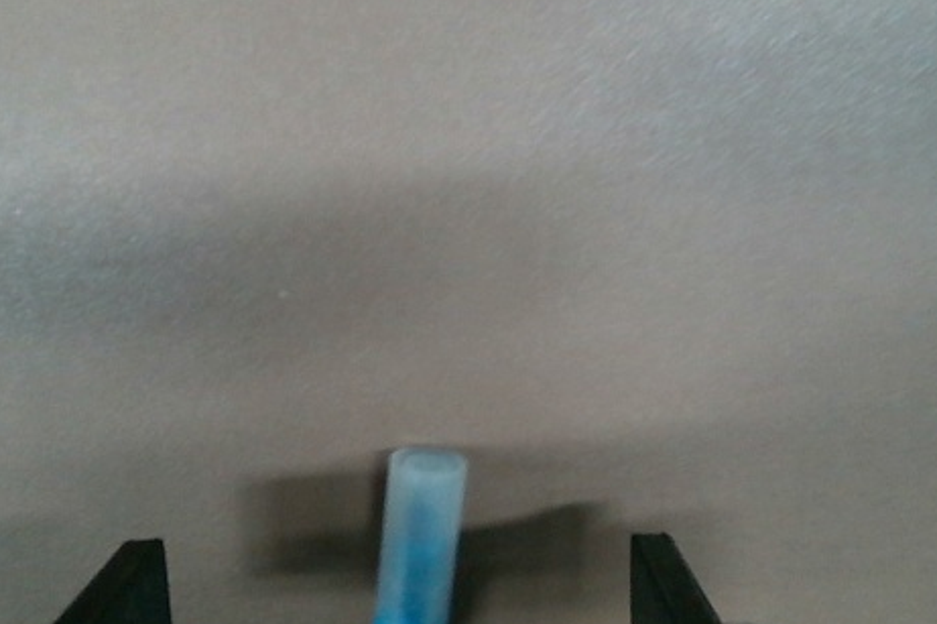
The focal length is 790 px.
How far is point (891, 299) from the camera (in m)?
0.16
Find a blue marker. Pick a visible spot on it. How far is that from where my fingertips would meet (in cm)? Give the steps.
Where the fingertips would meet: pixel (400, 549), depth: about 16.4 cm
Blue marker: pixel (427, 478), depth: about 16.1 cm
Forward = object depth - fingertip depth = 16.1 - 16.4 = -0.3 cm
Right of the fingertips: about 0.6 cm
Down from the fingertips: about -1.6 cm
Total distance = sqrt(forward^2 + right^2 + down^2) = sqrt((-0.3)^2 + 0.6^2 + (-1.6)^2) = 1.7 cm
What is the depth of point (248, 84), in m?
0.16
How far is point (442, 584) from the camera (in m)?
0.16
